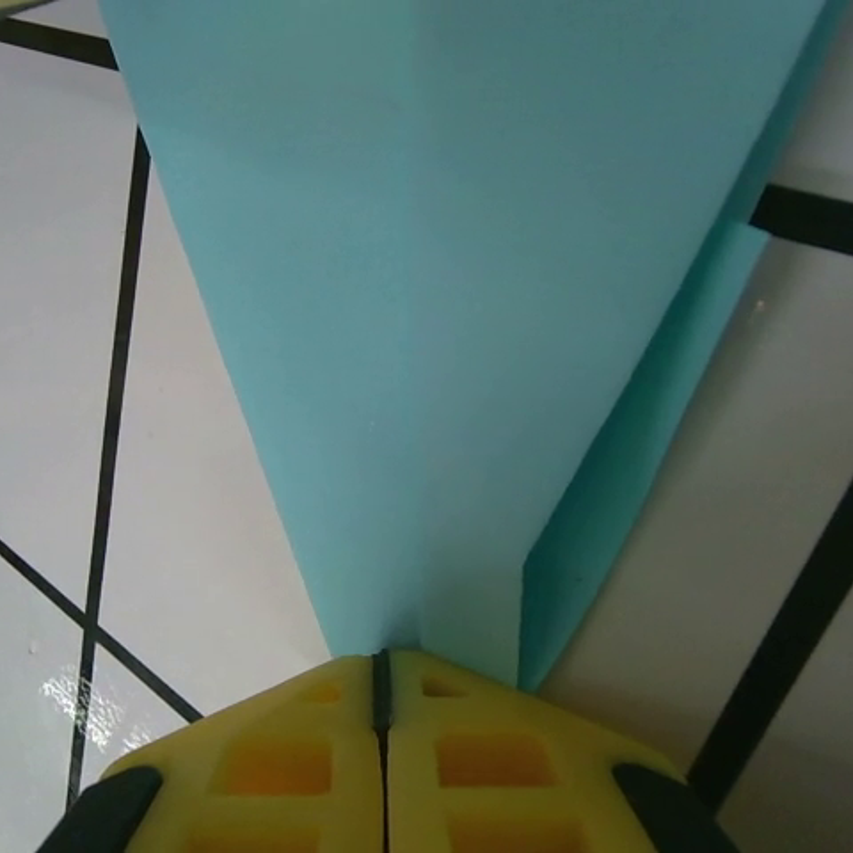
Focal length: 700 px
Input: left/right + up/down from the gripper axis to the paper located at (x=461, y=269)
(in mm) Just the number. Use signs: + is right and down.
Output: 8, -55
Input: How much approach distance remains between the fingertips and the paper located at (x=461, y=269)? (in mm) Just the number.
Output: 7
